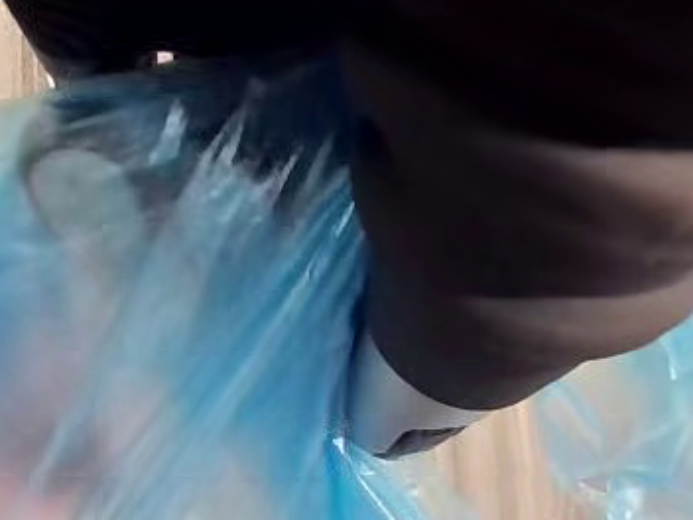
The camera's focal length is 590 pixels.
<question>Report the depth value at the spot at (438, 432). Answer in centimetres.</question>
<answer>9.1 centimetres.</answer>
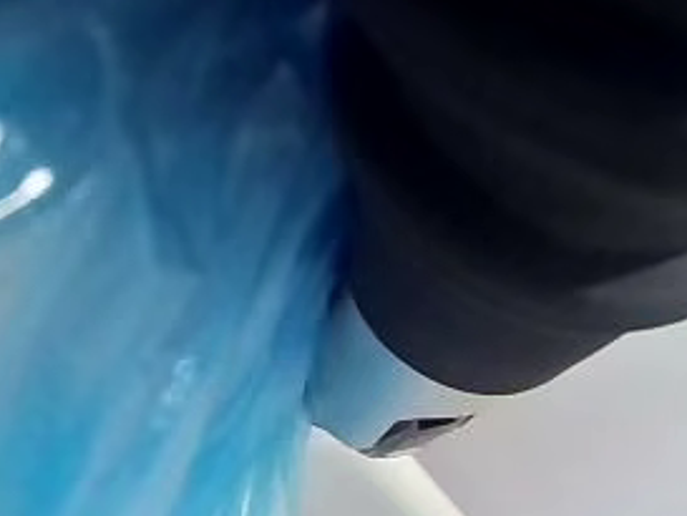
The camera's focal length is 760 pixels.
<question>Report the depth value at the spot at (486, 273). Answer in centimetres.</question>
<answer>8.6 centimetres.</answer>
